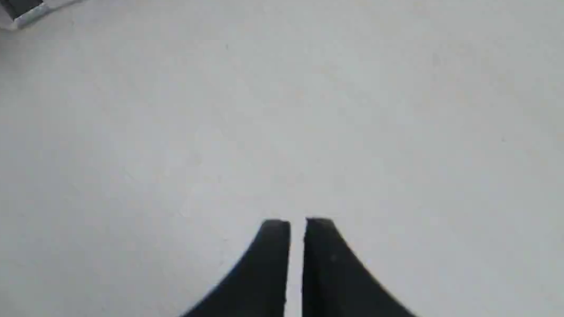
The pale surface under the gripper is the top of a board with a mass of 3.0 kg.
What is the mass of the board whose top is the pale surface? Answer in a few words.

3.0 kg

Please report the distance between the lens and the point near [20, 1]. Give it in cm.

About 38.4 centimetres from the camera.

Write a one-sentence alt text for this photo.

Two dark gripper fingers point in over a mostly bare, pale surface, with part of a dark object in the top left corner.

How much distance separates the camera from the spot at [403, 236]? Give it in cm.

Approximately 33.7 centimetres.

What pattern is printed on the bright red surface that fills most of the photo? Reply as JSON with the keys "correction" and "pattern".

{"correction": "The surface is pale grey or white, not bright red.", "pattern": "none, it looks plain"}

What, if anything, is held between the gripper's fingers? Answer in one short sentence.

Nothing can be seen held between the gripper's fingers.

